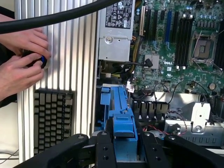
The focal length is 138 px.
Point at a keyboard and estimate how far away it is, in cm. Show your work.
Location: (52, 118)
Endpoints: (34, 122), (71, 122)
Span in the image = 71 - 34 = 37 px
Real span ~ 12.0 cm
Depth = focal length * real span / span in the image = 138 * 12.0 / 37 = 44.8 cm
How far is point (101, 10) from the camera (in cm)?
26.6
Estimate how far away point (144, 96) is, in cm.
44.5
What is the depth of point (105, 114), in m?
0.332
